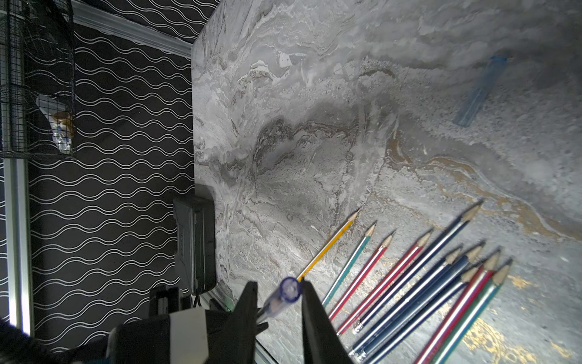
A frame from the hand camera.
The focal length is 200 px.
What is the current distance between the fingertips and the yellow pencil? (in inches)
6.8 inches
